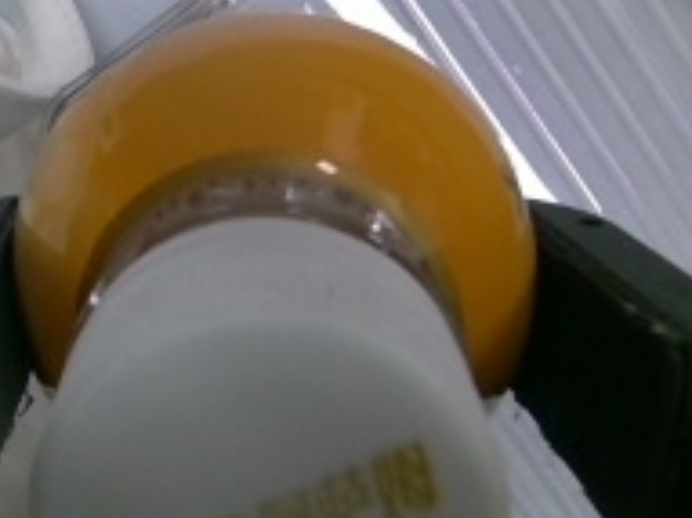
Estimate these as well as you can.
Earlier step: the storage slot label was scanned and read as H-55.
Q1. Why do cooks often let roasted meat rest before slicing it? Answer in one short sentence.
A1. Resting helps the meat hold on to more of its juices when it is cut.

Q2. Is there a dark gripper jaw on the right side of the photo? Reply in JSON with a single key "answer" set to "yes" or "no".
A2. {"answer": "yes"}

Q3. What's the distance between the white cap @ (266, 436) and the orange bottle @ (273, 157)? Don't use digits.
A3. Three centimetres.

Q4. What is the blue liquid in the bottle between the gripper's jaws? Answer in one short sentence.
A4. The bottle's contents look orange, not blue, and I can't tell exactly what they are.

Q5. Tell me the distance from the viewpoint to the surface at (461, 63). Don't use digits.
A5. Twenty-two centimetres.

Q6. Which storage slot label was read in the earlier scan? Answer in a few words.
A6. Slot label H-55

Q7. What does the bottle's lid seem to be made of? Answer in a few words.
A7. White plastic

